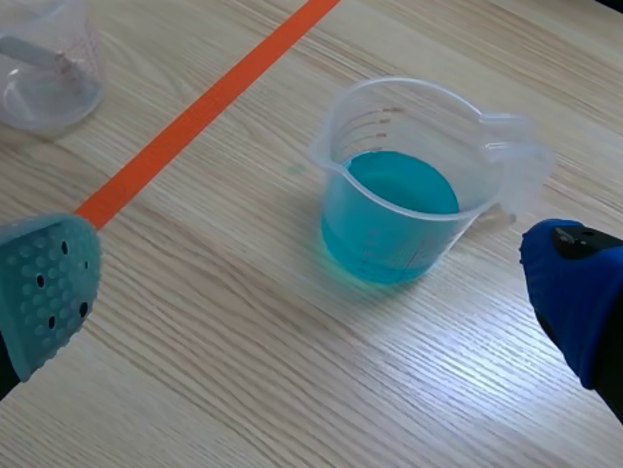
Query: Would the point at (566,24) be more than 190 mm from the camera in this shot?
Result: yes
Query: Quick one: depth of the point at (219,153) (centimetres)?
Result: Approximately 34.8 cm.
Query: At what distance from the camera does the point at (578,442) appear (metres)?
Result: I'd estimate 0.272 m.
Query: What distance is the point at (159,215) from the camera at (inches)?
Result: 12.7 in or so.
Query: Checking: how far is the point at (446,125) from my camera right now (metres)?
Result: Roughly 0.284 m from the viewpoint.
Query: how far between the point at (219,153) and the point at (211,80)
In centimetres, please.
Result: Roughly 6.5 cm.
